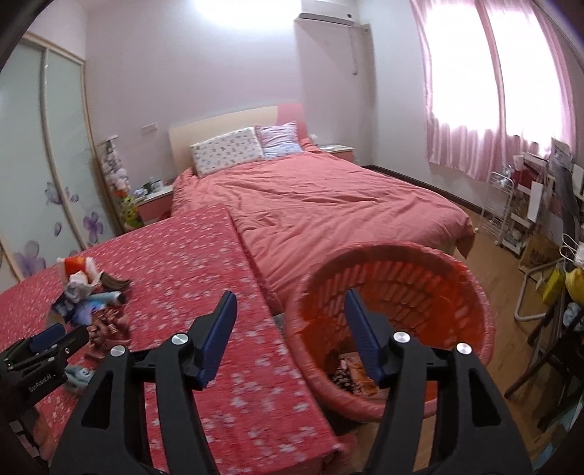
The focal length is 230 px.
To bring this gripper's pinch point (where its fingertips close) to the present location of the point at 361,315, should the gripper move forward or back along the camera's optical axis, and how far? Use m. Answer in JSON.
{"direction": "back", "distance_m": 0.038}

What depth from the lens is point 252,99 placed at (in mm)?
2009

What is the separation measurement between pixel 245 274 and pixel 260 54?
2497 millimetres

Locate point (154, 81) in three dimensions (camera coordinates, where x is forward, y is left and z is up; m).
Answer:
(1.493, 1.359, 1.546)

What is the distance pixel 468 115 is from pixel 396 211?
63.97 inches

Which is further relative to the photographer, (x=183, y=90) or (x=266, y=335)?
(x=183, y=90)

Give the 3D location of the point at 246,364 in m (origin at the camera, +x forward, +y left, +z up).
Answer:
(0.188, 0.043, -0.119)

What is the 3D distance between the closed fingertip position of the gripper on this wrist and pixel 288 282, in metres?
0.540

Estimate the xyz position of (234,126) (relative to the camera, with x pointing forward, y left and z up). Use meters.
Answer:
(1.989, 0.576, 1.112)

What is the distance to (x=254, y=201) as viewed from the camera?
1.226m

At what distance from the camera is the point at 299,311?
0.254 m

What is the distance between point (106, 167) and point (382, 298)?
237.3 centimetres

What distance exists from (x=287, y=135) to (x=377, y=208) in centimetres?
155.9

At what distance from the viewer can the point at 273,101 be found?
6.879 feet

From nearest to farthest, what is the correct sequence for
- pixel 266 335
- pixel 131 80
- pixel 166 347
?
pixel 166 347
pixel 266 335
pixel 131 80

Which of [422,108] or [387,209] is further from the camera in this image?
[422,108]

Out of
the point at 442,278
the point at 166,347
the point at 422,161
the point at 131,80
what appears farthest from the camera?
the point at 422,161

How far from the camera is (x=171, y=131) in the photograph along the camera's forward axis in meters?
1.777

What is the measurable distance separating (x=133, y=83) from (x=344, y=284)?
2.530 m

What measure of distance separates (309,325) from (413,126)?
2.691 meters

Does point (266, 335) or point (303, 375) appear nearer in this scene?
point (303, 375)

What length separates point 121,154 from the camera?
1.675 metres

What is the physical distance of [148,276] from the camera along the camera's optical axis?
32.3cm

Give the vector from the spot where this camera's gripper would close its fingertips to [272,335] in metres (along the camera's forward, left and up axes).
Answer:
(0.087, 0.022, -0.063)

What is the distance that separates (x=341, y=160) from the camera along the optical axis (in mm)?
1763

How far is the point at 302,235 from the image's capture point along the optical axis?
83.8 cm

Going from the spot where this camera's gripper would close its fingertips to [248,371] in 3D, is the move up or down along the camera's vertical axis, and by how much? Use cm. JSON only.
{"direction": "down", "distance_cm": 8.7}
